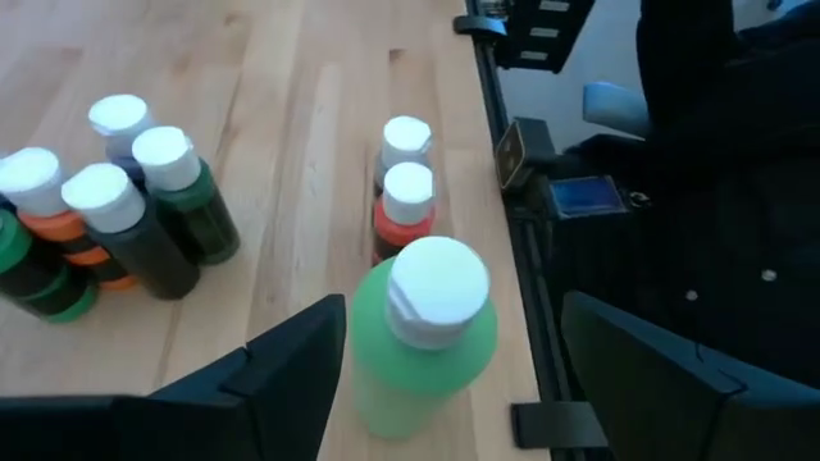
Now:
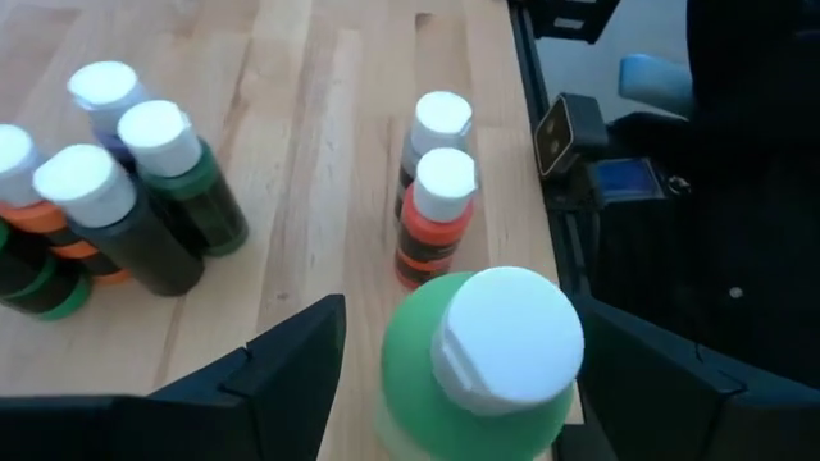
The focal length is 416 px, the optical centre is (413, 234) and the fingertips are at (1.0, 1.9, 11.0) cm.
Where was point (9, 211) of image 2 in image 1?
[35, 221]
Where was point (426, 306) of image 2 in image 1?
[380, 278]
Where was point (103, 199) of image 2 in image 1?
[119, 208]
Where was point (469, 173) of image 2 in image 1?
[428, 182]
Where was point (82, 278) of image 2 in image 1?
[90, 284]
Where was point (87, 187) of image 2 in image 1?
[107, 198]
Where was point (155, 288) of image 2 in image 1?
[156, 293]
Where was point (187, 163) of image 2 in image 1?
[189, 179]
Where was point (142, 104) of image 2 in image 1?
[151, 129]
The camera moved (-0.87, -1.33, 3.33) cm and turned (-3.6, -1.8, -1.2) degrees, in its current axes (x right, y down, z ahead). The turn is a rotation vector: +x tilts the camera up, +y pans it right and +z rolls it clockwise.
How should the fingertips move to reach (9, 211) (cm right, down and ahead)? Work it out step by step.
Match in image 1: (35, 221)
Lens distortion: small
Corrected for the turn = (35, 221) rotated by (3.6, 1.8, 1.2) degrees = (57, 188)
Parallax in x = 57 − 9 = 48 px
Pixels from centre = 57 − 413 = -356 px
Depth = (focal length × move right − pixels from centre × move ahead) ÷ parallax = (416 × (-0.87) − (-356) × 3.33) ÷ 48 = (-361.92 − (-1185.48)) ÷ 48 = 823.56 ÷ 48 = 17.2 cm
Right of the camera ≈ -16.9 cm
Down from the camera ≈ -0.9 cm
From the fingertips = (right, down, depth) − fingertips = (-16.9, -0.9, 17.2) − (1.0, 1.9, 11.0) = (-17.9, -2.8, 6.2) cm
Between the fingers? no
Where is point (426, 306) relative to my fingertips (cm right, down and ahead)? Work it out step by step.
Match in image 1: (380, 278)
Lens distortion: small
Corrected for the turn = (380, 278) rotated by (3.6, 1.8, 1.2) degrees = (393, 251)
Parallax in y = 251 − 306 = -55 px
Pixels from centre = 251 − 234 = 17 px
Depth = (focal length × move down − pixels from centre × move ahead) ÷ parallax = (416 × (-1.33) − 17 × 3.33) ÷ (-55) = (-553.28 − 56.61) ÷ (-55) = -609.89 ÷ (-55) = 11.1 cm
Right of the camera = (x − centre x) × depth ÷ focal length = (426 − 413) × 11.1 ÷ 416 = 0.3 cm
Down from the camera = (y − centre y) × depth ÷ focal length = (306 − 234) × 11.1 ÷ 416 = 1.9 cm
From the fingertips = (right, down, depth) − fingertips = (0.3, 1.9, 11.1) − (1.0, 1.9, 11.0) = (-0.7, 0.0, 0.1) cm
Between the fingers? yes
